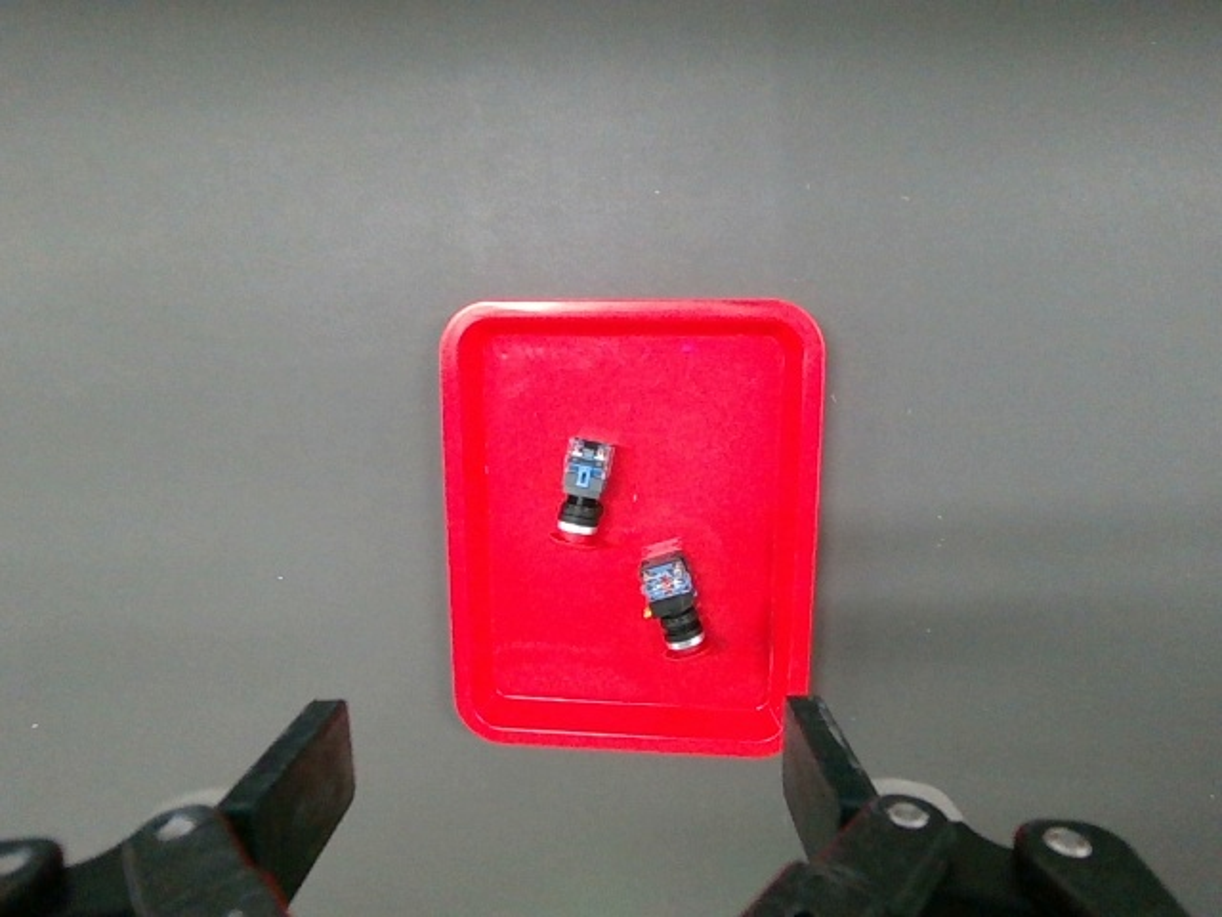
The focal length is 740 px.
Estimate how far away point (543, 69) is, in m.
0.510
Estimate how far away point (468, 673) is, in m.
0.576
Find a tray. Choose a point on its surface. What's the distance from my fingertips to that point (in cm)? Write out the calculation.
Where the fingertips would meet: at (570, 746), depth ≈ 16.4 cm
Tray: at (701, 390), depth ≈ 53.5 cm
Ahead = object depth - fingertip depth = 53.5 - 16.4 = 37.1 cm
Right of the fingertips ≈ 7.1 cm
Down from the fingertips ≈ -11.7 cm
Total distance = √(ahead² + right² + down²) = √(37.1² + 7.1² + (-11.7)²) = 39.5 cm
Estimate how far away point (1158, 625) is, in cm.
53.0
